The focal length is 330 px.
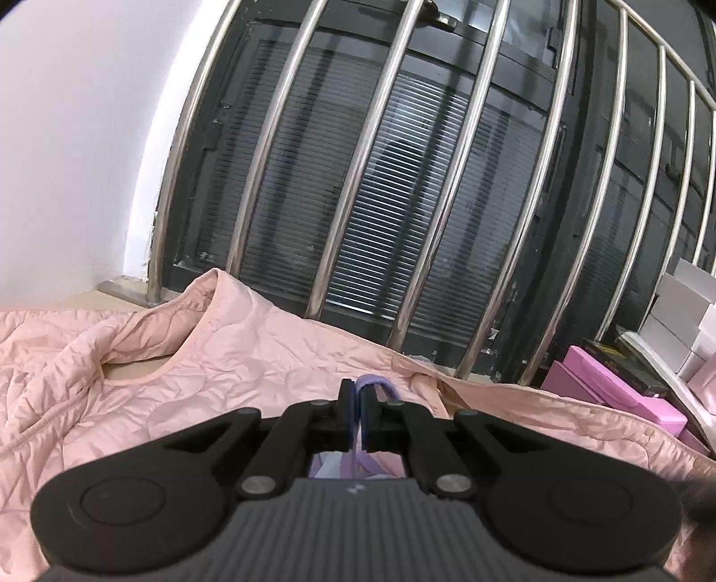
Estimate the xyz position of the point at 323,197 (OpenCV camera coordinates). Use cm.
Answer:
(-5.9, -18.3, 54.5)

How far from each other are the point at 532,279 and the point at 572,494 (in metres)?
0.62

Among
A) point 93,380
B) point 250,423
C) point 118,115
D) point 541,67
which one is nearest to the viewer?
point 250,423

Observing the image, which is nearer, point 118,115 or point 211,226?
point 118,115

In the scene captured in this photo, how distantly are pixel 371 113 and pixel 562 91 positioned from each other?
0.32 m

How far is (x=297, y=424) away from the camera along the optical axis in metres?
0.09

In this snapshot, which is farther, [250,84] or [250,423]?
[250,84]

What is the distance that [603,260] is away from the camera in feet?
1.77

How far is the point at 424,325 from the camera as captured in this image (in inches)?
24.37

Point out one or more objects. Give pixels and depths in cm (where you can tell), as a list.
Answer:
- white wall (76, 147)
- steel railing (364, 146): 41.8 cm
- pink quilted jacket (233, 354): 39.1 cm

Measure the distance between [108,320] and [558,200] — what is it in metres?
0.72

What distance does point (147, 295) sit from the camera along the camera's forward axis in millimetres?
486

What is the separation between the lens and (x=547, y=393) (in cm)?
32.3

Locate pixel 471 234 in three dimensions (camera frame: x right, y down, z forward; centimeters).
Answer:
(20.5, -13.1, 57.6)

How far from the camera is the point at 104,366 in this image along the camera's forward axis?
292 millimetres

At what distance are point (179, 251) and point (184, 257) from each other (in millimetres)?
16

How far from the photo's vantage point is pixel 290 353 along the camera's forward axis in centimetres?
44.8

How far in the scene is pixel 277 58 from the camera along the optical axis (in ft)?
1.52
